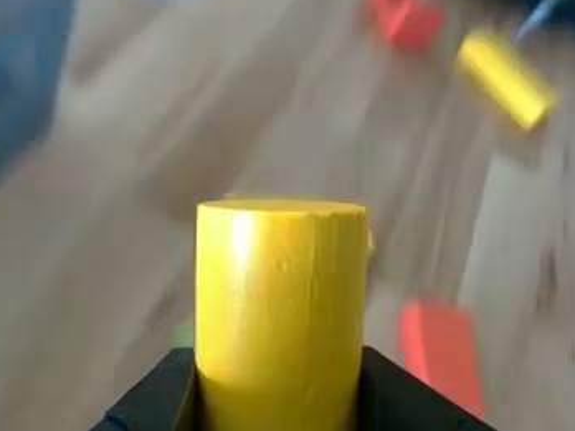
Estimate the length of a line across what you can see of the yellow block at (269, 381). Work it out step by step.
Actual size ≈ 2.6 cm
Edges: (200, 380), (355, 384)
Size in pixels = sqrt((355 - 200)^2 + (384 - 380)^2) = 155 px
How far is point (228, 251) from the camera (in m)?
0.085
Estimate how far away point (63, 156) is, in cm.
25.2
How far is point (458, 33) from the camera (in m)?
0.396
